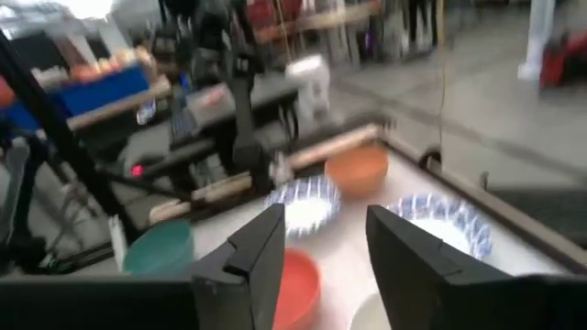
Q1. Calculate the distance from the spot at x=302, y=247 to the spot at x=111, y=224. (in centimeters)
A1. ~51.6 centimeters

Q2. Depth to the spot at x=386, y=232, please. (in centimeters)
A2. 8.2 centimeters or so.

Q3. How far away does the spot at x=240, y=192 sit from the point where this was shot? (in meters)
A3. Roughly 0.879 meters from the viewpoint.

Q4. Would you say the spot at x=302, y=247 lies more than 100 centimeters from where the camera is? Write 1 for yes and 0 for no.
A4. 0

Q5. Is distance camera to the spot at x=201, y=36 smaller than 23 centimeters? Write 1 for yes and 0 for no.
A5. 0

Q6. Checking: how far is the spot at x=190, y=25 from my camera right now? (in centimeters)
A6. Maybe 51.6 centimeters.

